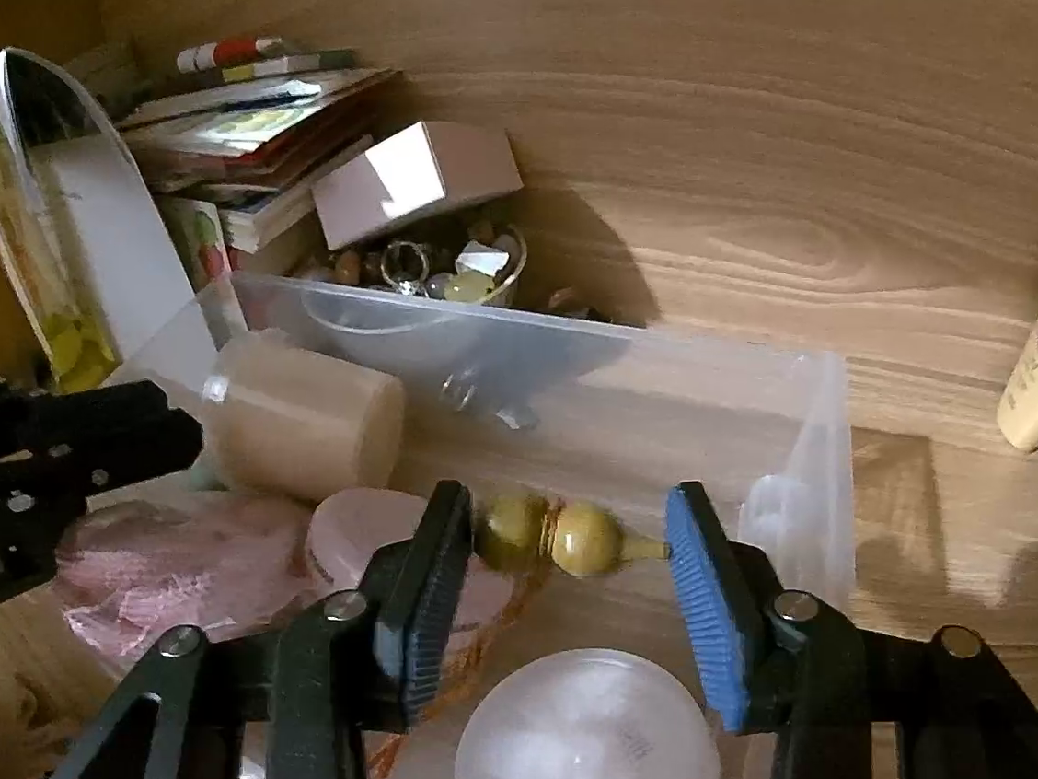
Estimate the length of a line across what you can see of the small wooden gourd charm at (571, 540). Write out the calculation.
Actual span ≈ 1.5 cm
Edges: (569, 573), (575, 501)
Span in pixels = sqrt((575 - 569)^2 + (573 - 501)^2) = 72 px
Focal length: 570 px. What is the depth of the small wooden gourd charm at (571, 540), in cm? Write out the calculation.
Distance from the camera = focal length * actual span / span in pixels = 570 * 1.5 / 72 = 11.9 cm
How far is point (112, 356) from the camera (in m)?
0.291
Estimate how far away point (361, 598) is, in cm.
7.7
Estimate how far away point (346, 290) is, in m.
0.207
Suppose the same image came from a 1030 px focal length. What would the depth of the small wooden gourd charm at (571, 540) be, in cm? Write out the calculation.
Distance from the camera = focal length * actual span / span in pixels = 1030 * 1.5 / 72 = 21.5 cm
